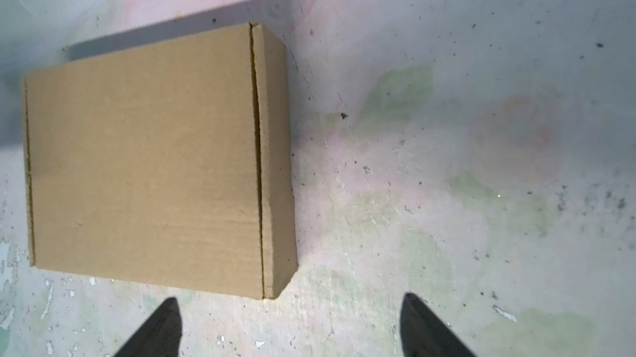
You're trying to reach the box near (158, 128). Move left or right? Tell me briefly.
Left, that's it.
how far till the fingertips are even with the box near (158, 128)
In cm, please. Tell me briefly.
Around 10.5 cm forward.
